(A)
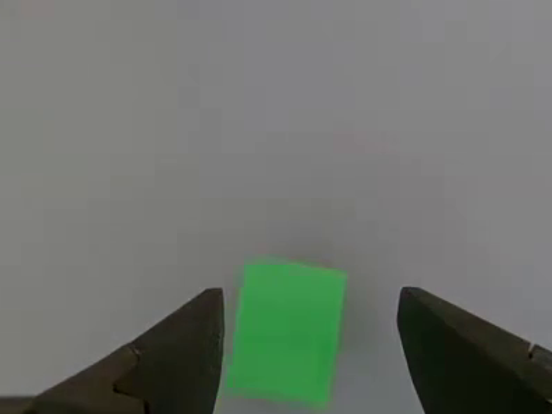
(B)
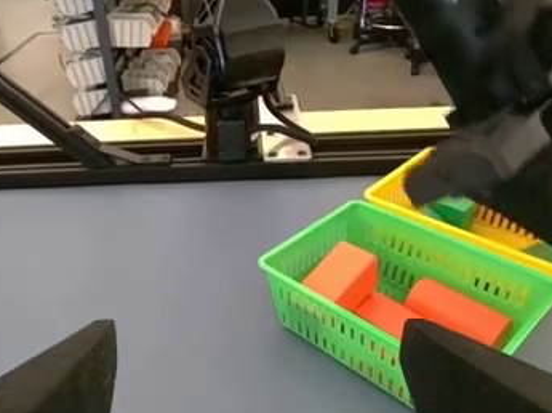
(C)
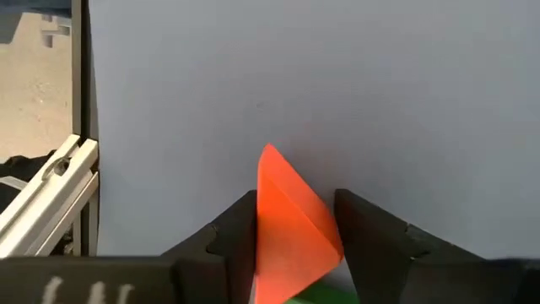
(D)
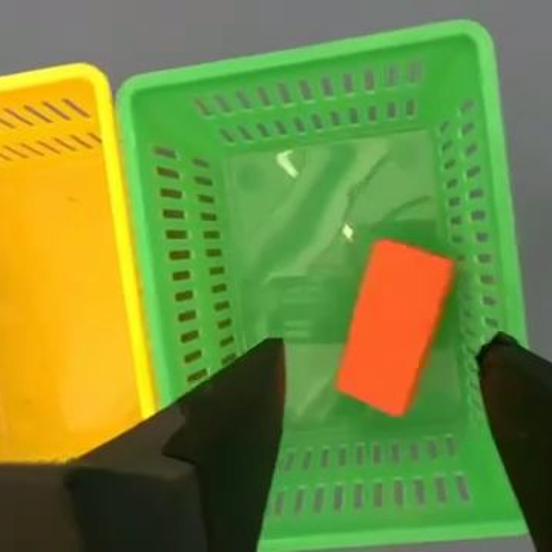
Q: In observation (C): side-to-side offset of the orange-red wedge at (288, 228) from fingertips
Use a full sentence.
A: Compared with the fingertips, the orange-red wedge at (288, 228) sits off to the side by 5 mm to the left.
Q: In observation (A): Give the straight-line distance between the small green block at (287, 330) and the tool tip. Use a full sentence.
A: Distance from the claw tips to the small green block at (287, 330) is estimated at 9 mm.
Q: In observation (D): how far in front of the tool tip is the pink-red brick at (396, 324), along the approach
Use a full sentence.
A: Measured along the approach axis, the fingertips are short of the pink-red brick at (396, 324) by 74 mm.
